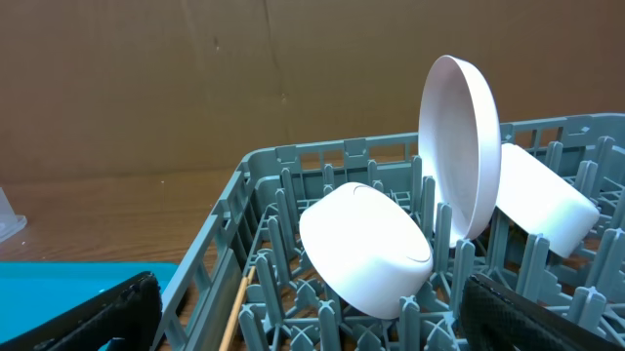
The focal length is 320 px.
the white bowl at <363, 239> physical width: 10.3 cm
